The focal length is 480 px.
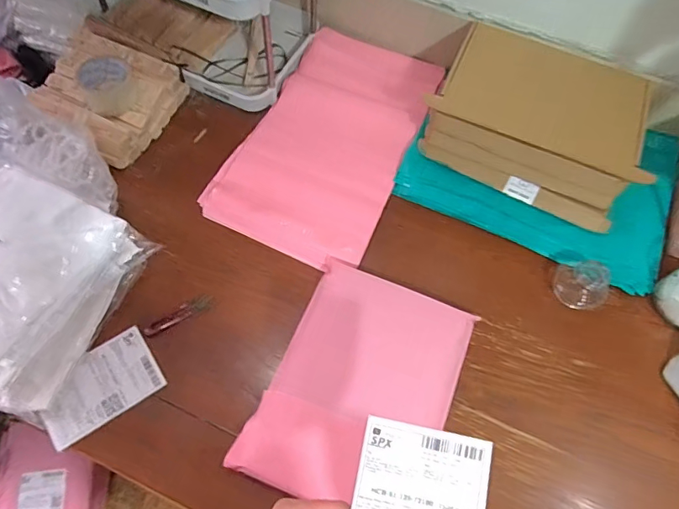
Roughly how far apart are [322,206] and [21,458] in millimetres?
1055

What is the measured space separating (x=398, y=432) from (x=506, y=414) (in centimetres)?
33.0

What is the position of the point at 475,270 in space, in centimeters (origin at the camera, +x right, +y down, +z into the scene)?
(21.9, 2.5, 76.7)

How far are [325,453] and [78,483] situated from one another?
0.964 m

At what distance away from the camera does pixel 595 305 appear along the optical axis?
734 mm

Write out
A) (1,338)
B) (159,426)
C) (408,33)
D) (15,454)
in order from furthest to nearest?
(15,454) > (408,33) > (159,426) > (1,338)

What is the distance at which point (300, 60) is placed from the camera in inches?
36.36

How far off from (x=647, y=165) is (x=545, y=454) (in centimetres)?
55.0

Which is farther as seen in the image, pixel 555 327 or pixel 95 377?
pixel 555 327

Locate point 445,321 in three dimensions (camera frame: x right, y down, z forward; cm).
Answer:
(14.8, 9.3, 66.2)

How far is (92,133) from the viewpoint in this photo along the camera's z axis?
0.764 m

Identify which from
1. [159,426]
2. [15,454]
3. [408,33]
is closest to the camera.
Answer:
[159,426]

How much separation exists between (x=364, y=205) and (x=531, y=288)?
0.300 metres

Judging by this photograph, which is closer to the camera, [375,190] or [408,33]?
[375,190]

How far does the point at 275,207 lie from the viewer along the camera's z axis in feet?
2.551

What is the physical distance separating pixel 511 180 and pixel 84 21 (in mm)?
820

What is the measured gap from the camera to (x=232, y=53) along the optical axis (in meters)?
0.935

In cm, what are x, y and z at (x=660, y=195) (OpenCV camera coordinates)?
(54.7, -10.1, 80.9)

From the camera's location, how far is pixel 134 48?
878 mm

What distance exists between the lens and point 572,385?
68.3cm

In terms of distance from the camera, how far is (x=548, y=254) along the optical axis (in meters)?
0.770

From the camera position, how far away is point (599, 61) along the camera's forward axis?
0.799 meters
